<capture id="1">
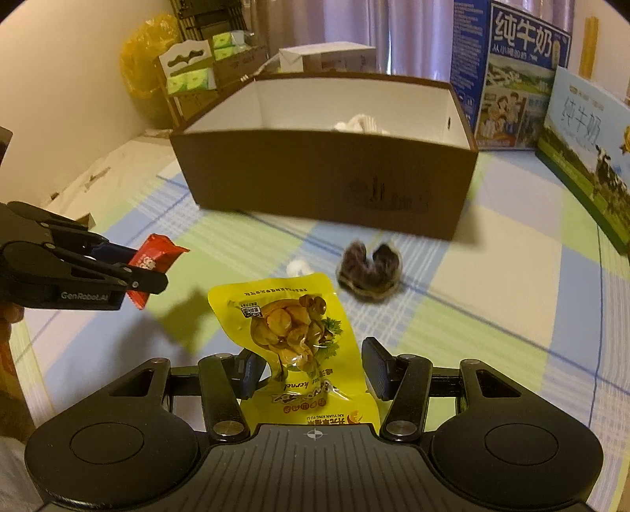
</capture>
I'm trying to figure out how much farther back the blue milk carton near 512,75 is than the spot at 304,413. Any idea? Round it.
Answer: 8 in
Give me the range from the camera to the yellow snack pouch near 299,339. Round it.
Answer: 5 in
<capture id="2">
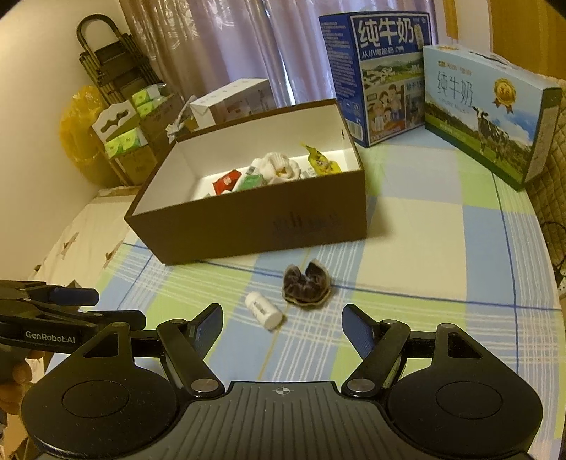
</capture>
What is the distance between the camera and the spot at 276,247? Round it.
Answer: 15 in
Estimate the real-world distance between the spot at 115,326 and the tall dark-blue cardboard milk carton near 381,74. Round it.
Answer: 21 in
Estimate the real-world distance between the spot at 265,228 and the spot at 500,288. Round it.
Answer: 13 in
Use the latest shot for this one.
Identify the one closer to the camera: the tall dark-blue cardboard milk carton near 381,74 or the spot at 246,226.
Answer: the spot at 246,226
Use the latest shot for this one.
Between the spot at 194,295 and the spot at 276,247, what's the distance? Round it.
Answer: 6 in
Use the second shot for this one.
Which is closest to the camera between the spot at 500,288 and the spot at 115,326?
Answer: the spot at 115,326
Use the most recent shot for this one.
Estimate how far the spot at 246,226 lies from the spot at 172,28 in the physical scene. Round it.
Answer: 68 in
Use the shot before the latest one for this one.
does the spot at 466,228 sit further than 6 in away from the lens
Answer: yes
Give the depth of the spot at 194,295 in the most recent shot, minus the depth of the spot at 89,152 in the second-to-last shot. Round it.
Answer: -32 in
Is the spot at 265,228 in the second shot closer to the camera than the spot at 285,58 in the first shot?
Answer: yes
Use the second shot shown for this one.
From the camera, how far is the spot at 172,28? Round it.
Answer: 49 in
